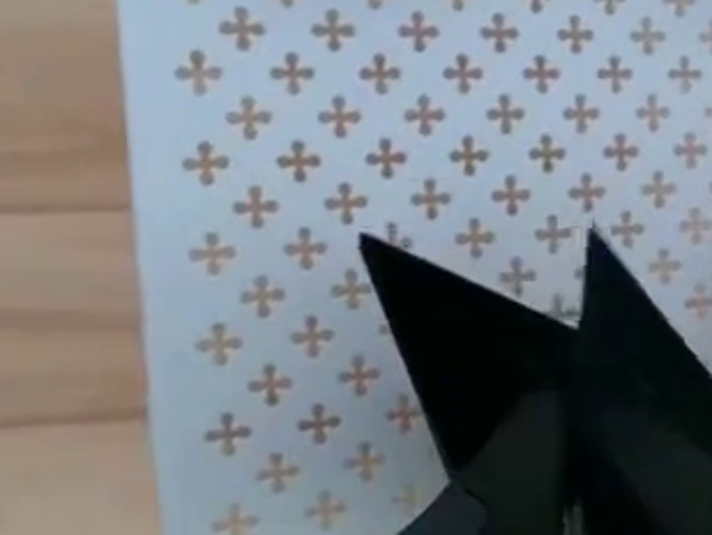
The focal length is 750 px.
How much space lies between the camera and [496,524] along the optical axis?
0.208ft

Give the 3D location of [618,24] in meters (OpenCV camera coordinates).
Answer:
(0.053, -0.049, 0.146)

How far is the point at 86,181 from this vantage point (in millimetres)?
274

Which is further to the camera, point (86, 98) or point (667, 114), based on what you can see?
point (86, 98)

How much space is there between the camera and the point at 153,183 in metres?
0.140

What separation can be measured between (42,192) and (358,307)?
0.169m

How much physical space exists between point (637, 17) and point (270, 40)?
72 mm

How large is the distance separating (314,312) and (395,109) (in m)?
0.041

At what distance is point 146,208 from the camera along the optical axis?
14.0cm

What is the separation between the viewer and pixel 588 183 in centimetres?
14.5

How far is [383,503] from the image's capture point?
140 mm

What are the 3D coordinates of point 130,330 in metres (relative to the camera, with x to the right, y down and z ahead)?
(-0.075, 0.022, 0.272)

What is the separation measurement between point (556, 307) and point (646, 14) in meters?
0.063

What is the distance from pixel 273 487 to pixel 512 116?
0.083 meters

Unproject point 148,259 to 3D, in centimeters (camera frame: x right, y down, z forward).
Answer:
(-3.5, -0.1, 14.0)

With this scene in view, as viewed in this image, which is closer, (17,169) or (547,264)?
(547,264)

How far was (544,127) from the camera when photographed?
14.5 centimetres

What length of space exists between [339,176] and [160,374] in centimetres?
4.7

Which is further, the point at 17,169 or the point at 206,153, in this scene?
the point at 17,169

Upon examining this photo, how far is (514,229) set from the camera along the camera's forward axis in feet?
0.472

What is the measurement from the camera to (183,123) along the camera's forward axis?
5.54 inches
